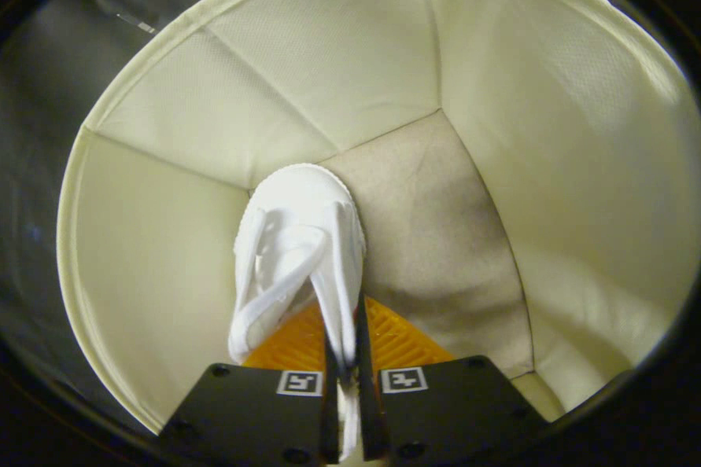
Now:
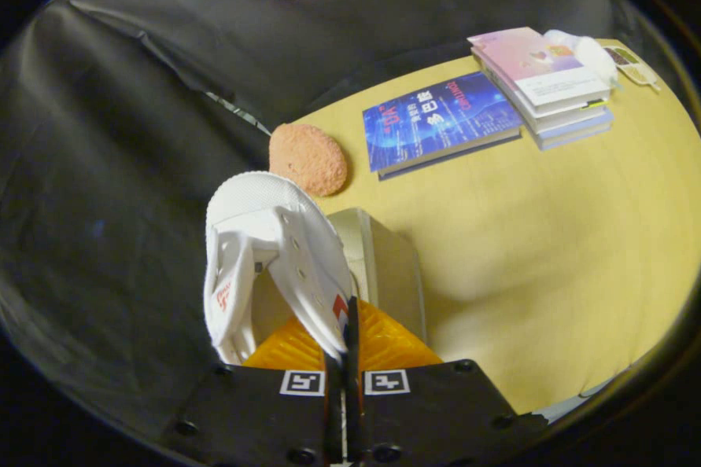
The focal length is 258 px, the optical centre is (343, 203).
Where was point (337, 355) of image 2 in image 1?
on the gripper
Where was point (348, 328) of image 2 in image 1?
on the gripper
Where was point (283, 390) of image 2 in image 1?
on the gripper
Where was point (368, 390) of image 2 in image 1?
on the gripper
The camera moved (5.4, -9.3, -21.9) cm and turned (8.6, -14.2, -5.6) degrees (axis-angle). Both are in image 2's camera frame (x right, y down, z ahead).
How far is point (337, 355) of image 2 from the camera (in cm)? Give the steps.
Match in image 1: it moves with the camera, so can't triangulate
Depth by eye ≈ 9.0 cm
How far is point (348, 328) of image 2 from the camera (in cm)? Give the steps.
Match in image 1: it moves with the camera, so can't triangulate
Depth by eye ≈ 11.4 cm
